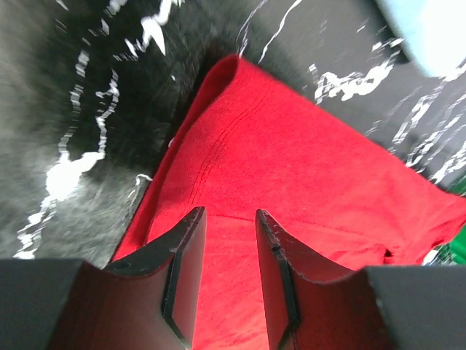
With sorted(objs, key=lambda o: -o.x), would the turquoise cloth at pixel <431, 25> appear before or after a detection at the image's centre column?
=> Before
Pushing it away from the image centre, which direction does the turquoise cloth at pixel <431, 25> go: right or left?
=> Right
